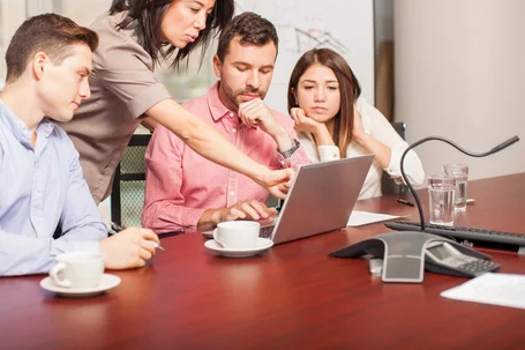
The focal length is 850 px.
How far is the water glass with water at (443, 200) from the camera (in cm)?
206.1
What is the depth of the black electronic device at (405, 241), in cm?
154.2
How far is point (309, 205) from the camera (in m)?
1.849
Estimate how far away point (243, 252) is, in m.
1.688
